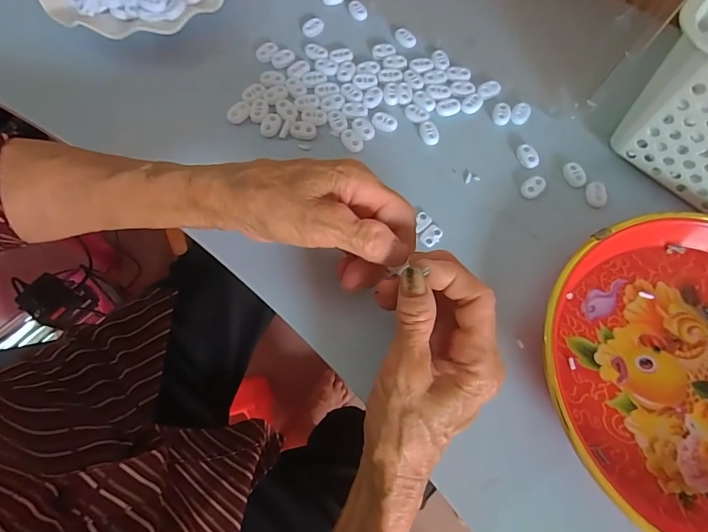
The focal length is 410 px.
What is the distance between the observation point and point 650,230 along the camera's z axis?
29.4 cm

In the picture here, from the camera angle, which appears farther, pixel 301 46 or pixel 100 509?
pixel 301 46

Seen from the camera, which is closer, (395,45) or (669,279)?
(669,279)

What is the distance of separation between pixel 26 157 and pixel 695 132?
441 millimetres

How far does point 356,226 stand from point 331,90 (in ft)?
0.61

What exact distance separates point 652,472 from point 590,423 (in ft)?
0.14

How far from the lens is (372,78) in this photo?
36.4 cm

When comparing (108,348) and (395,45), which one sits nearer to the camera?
(395,45)

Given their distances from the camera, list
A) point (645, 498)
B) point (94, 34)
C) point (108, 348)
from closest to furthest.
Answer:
1. point (645, 498)
2. point (94, 34)
3. point (108, 348)

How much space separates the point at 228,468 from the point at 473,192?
0.35 meters

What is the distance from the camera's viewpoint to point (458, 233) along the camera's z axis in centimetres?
32.0

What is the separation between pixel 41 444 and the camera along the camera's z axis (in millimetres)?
287

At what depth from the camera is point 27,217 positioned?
258 mm

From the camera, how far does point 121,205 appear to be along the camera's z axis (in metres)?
0.25

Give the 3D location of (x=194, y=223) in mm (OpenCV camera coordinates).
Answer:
(-98, -26, 248)

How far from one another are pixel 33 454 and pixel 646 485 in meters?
0.40

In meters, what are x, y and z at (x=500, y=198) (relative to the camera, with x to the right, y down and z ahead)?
(0.119, -0.055, 0.330)

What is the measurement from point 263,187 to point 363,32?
254mm

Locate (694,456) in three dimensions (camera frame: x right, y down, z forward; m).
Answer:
(0.217, 0.121, 0.258)

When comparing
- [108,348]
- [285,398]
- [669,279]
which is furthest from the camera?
[285,398]

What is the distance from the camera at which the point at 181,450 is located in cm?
38.9

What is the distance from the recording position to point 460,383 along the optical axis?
215 mm

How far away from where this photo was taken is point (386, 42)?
380 mm
